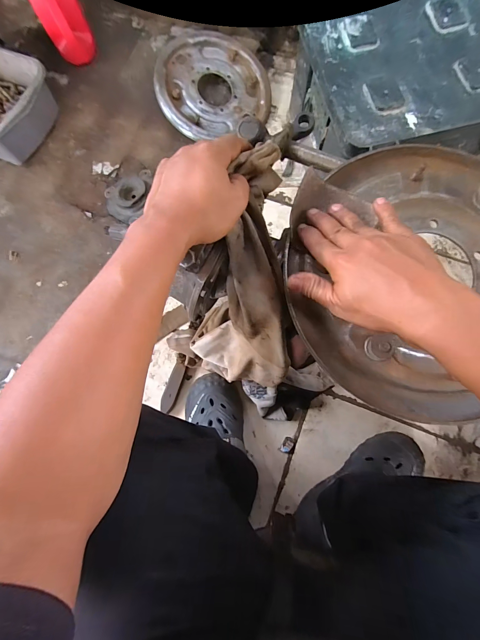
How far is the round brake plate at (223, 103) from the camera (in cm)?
77.1
